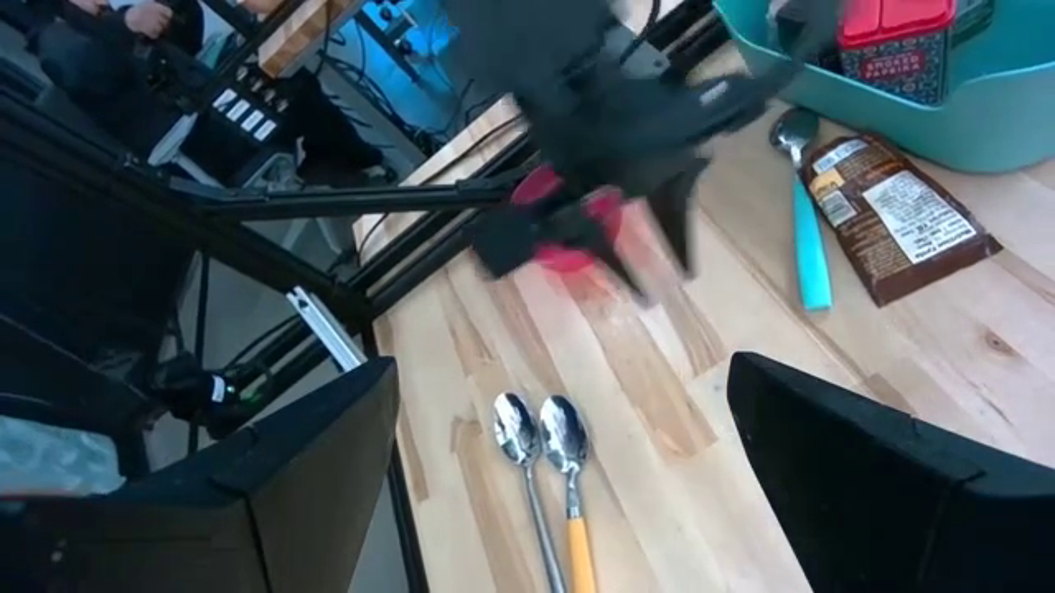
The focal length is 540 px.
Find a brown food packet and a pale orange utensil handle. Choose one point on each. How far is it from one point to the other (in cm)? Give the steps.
Brown food packet: pixel (914, 238), depth ≈ 36.7 cm
Pale orange utensil handle: pixel (581, 542), depth ≈ 39.7 cm
Gap in the image plane ≈ 31.8 cm
Depth gap = 39.7 − 36.7 = 3.0 cm
Total distance = √(gap in the image plane² + depth gap²) = √(31.8² + 3.0²) = 31.9 cm
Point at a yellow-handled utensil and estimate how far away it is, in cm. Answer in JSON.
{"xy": [566, 438], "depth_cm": 42.5}
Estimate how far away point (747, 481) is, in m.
0.36
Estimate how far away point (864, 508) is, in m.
0.07
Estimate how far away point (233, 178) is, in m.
1.75
